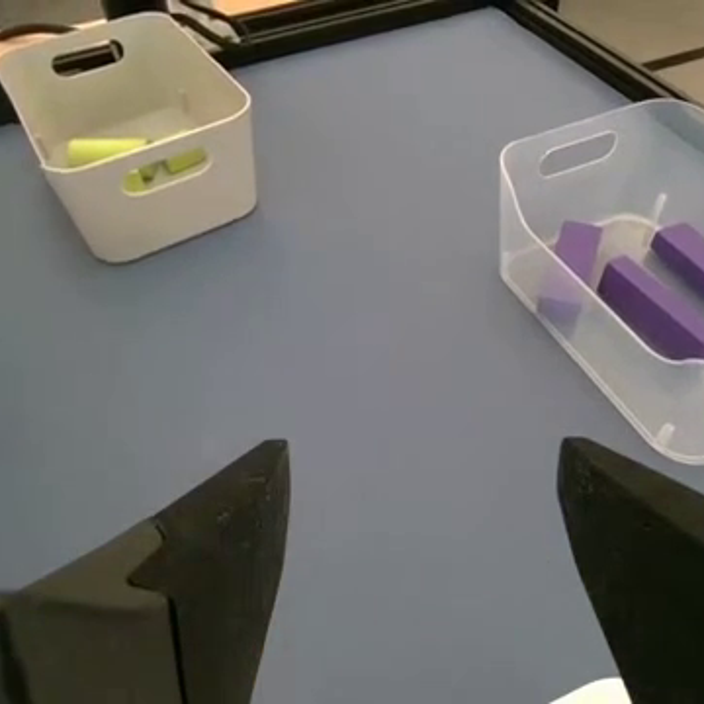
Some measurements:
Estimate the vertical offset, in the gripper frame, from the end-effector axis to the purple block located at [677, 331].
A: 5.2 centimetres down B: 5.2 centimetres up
A
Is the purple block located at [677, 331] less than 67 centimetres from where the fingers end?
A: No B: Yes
B
